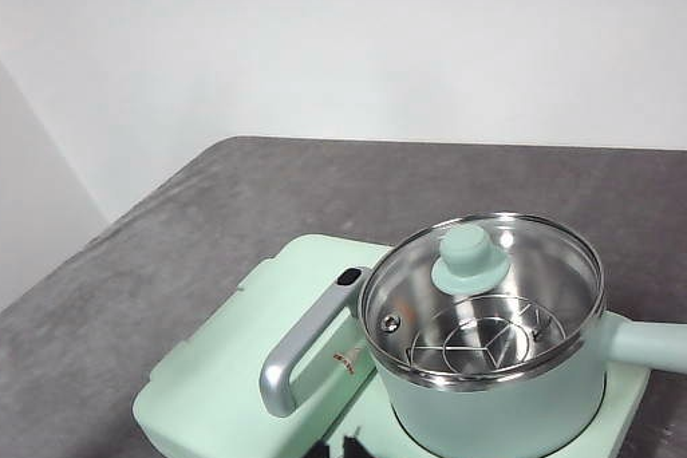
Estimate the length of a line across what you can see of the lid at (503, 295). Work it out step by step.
Real size ≈ 15.2 cm
Edges: (365, 329), (602, 271)
Size in the image = √((602 - 365)² + (329 - 271)²) = 244 px
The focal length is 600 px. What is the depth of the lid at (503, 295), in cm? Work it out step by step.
Depth = focal length · real size / size in the image = 600 · 15.2 / 244 = 37.4 cm
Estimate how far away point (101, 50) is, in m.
1.146
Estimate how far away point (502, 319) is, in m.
0.400
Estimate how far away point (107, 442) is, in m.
0.608
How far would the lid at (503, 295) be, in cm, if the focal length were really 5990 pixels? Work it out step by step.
Depth = focal length · real size / size in the image = 5990 · 15.2 / 244 = 373.1 cm
